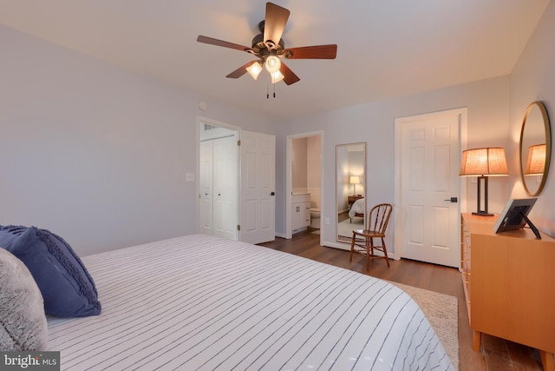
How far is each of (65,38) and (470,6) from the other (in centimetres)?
327

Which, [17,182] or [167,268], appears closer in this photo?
[167,268]

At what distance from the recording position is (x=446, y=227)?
2.96 meters

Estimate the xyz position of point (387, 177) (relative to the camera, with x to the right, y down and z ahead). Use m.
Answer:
(1.61, -0.11, 3.29)

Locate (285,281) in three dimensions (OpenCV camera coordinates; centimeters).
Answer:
(4, 46, 108)

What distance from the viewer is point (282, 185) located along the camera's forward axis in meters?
4.49

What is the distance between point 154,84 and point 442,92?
11.9ft

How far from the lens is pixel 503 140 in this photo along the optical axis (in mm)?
2555

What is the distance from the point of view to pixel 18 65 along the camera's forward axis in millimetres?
1913

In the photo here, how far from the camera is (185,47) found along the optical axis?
6.88 ft

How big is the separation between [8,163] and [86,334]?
6.89ft

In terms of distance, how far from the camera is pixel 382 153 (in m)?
3.32

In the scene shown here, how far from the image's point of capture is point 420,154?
10.3 ft

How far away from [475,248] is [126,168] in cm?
326

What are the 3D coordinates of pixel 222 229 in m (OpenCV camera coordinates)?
(-1.01, 0.81, 4.11)

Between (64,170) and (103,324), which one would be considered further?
(64,170)

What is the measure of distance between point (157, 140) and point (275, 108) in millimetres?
1905

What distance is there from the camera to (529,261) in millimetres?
1371

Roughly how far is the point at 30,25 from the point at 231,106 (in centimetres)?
221

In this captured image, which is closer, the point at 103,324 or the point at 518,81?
the point at 103,324

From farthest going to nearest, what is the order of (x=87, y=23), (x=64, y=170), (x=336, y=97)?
(x=336, y=97) > (x=64, y=170) > (x=87, y=23)

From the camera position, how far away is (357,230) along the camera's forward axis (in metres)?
3.19

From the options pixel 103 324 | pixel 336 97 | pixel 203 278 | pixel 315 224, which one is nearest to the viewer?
pixel 103 324
